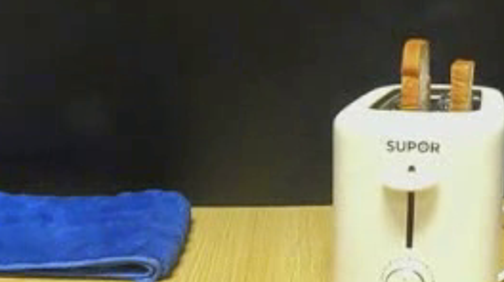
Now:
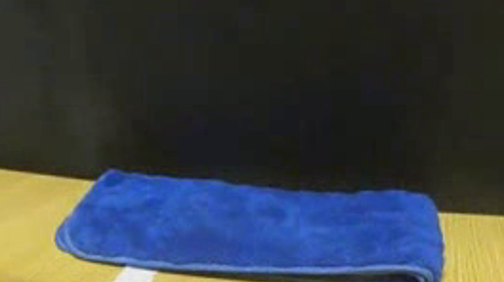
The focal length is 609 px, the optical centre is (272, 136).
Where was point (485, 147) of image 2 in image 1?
[225, 146]
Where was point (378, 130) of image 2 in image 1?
[129, 137]
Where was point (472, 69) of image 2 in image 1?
[203, 77]
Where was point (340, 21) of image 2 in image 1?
[84, 42]
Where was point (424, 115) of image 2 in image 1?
[166, 121]
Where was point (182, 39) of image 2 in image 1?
out of view
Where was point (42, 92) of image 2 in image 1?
out of view
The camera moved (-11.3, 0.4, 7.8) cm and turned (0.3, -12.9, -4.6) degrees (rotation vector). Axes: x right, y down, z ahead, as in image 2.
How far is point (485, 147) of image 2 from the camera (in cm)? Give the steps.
In image 1: (225, 146)
Lens distortion: too large to triangulate
Depth by eye ≈ 57.4 cm
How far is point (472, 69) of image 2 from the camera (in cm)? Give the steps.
In image 1: (203, 77)
Lens distortion: too large to triangulate
Depth by eye ≈ 55.0 cm
